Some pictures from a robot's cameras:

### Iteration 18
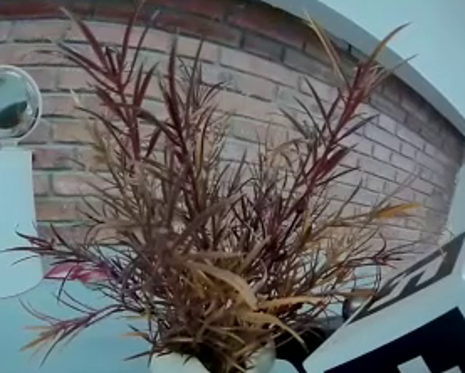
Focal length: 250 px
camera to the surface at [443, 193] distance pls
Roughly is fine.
116 cm.
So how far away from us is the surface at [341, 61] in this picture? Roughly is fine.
79 cm.

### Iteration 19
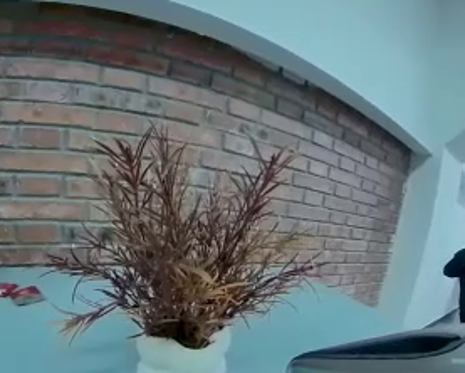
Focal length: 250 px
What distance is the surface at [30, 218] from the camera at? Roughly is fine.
52 cm.
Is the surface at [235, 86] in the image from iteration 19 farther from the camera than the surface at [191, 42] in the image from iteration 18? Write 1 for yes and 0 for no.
1
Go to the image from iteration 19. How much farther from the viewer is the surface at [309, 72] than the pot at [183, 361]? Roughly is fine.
64 cm.
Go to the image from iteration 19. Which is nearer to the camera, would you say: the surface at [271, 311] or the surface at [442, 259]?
The surface at [271, 311].
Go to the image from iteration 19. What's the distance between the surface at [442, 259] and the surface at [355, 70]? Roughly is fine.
132 cm.
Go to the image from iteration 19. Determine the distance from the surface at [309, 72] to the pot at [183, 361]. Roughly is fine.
89 cm.
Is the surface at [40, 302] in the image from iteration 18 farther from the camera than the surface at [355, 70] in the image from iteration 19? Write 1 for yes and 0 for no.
0
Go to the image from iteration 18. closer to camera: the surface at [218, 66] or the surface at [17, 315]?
The surface at [17, 315].
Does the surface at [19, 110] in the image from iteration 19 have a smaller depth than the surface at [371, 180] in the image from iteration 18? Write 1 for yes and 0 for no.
1
